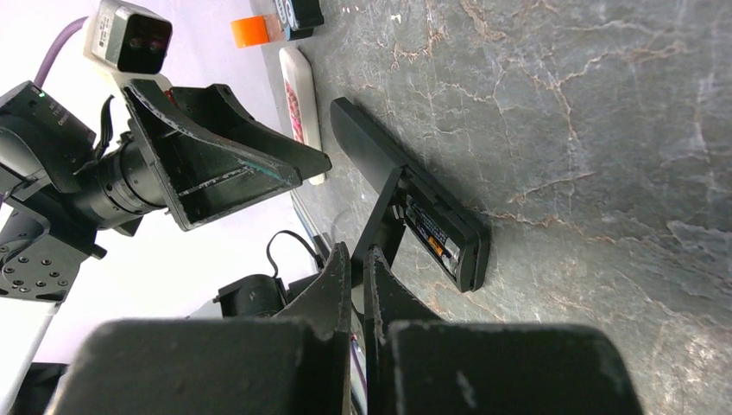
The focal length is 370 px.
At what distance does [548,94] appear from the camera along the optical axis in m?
0.099

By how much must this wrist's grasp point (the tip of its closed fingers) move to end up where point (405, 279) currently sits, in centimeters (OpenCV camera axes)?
(3.0, 3.2, 10.6)

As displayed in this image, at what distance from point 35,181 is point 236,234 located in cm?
49.3

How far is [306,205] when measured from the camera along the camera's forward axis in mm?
600

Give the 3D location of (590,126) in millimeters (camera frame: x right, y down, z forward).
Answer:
(55, -20, 90)

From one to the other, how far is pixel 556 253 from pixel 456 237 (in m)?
0.039

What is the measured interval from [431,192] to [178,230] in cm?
66.7

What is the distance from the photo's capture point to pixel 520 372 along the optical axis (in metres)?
0.031

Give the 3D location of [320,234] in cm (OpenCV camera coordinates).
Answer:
(-6.4, 3.8, 55.2)

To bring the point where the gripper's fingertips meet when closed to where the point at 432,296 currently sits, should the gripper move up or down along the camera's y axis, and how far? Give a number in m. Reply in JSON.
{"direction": "down", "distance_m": 0.035}

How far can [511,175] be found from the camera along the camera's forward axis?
0.403 feet

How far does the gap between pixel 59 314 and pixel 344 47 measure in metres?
0.761

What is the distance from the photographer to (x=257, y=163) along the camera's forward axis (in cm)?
23.3

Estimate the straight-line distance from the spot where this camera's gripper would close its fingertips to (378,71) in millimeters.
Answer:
99

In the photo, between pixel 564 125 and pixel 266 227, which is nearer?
pixel 564 125

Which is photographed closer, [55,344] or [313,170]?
[313,170]

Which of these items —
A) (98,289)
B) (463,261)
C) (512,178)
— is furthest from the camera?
(98,289)

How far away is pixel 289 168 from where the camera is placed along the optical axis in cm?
23.3

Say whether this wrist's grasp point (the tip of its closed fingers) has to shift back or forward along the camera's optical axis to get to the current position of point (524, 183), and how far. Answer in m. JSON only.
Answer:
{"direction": "back", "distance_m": 0.031}

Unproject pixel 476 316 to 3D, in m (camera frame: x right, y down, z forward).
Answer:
(0.053, 0.051, 0.175)

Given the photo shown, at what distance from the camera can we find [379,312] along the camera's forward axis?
8.1 centimetres

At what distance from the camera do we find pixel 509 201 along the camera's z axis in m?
0.127

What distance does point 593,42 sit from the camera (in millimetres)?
83

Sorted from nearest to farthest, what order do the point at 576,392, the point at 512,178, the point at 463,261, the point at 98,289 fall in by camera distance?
1. the point at 576,392
2. the point at 512,178
3. the point at 463,261
4. the point at 98,289

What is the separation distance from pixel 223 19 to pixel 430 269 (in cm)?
56.2

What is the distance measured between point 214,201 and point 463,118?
0.178 meters
